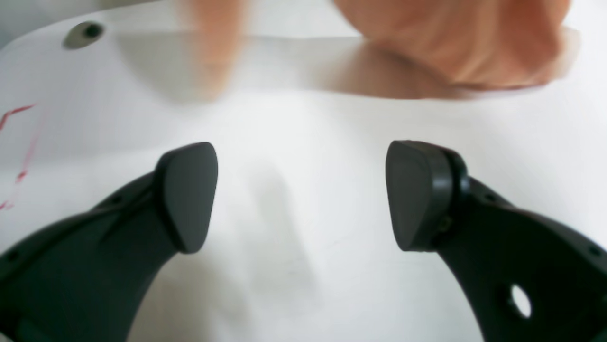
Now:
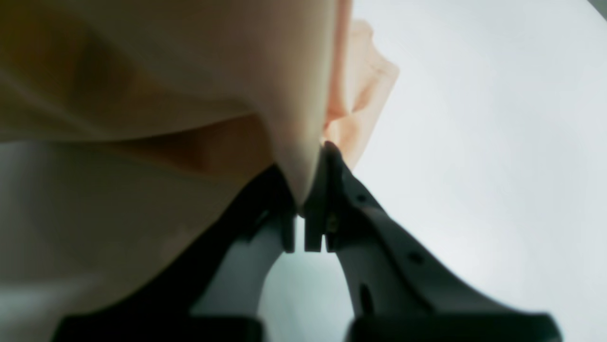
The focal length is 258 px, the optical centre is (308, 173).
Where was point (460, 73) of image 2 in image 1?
out of view
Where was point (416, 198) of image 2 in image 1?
[574, 130]
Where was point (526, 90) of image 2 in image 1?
out of view
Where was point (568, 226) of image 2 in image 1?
out of view
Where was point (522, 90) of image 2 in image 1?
out of view
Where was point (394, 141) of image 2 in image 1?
[560, 99]
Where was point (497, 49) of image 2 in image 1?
out of view
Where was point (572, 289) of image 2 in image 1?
out of view
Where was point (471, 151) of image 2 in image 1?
out of view
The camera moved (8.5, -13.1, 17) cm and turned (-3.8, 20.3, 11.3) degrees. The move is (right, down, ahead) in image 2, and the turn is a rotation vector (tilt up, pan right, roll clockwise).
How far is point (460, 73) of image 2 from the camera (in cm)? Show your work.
Match in image 1: out of view, so can't triangulate
Depth ≈ 24.8 cm
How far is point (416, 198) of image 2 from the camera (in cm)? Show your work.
Match in image 1: (574, 130)
Lens distortion: small
Corrected for the turn = (574, 130) rotated by (3.8, -20.3, -11.3) degrees = (423, 91)
Parallax in y = 91 - 198 = -107 px
Pixels from centre = 91 - 173 = -82 px
Depth = (focal length * move down - pixels from centre * move ahead) / parallax = (258 * (-13.1) - (-82) * 17) / (-107) = (-3379.8 - (-1394)) / (-107) = -1985.8 / (-107) = 18.6 cm
